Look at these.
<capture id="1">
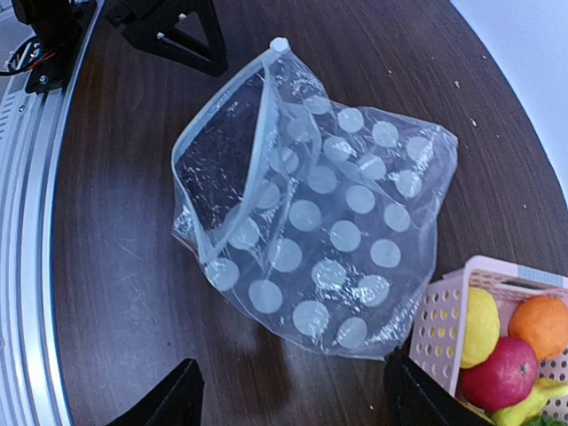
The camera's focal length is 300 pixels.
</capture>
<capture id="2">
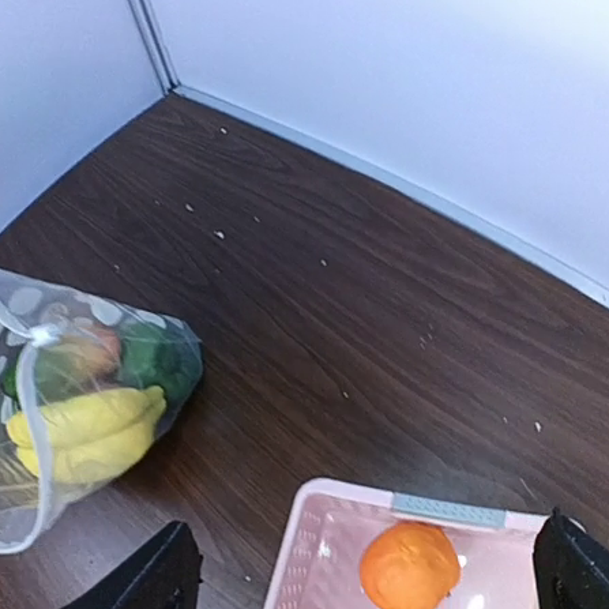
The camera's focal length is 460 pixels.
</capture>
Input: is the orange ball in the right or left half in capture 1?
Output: right
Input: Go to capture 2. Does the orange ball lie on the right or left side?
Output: right
